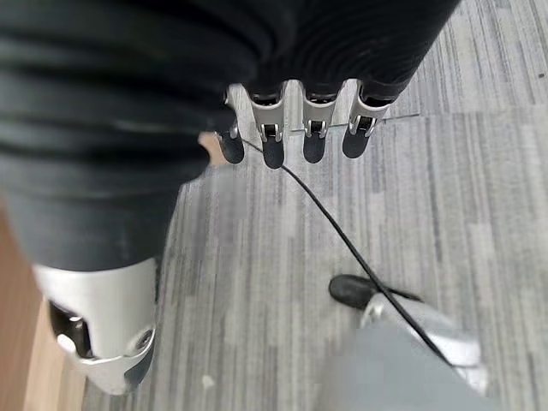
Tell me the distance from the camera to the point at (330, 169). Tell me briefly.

Around 65 centimeters.

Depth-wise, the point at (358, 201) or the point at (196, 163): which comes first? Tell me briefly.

The nearer one is the point at (196, 163).

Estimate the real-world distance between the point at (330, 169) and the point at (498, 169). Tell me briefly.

It comes to 34 centimeters.

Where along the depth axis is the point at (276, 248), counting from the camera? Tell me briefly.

64 centimeters from the camera.

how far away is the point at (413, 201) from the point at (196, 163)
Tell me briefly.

I get 63 centimeters.

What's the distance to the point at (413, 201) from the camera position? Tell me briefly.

Looks like 59 centimeters.

